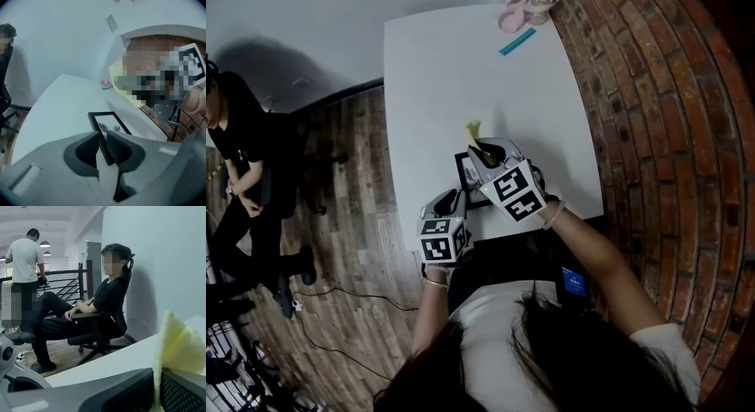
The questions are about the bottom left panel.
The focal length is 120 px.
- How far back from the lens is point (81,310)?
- 117.1 cm.
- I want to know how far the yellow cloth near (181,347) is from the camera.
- 8.7 cm.
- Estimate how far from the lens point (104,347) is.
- 124.8 cm.
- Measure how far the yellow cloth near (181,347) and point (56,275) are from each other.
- 402.2 cm.
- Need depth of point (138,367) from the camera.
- 26.8 cm.
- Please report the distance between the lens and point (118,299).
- 105.0 cm.
